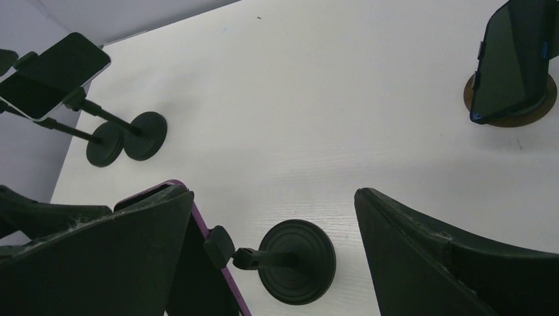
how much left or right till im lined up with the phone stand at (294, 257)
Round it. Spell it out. Right one inch
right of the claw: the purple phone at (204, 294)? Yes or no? No
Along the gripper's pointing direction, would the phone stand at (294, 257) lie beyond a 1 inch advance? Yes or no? Yes
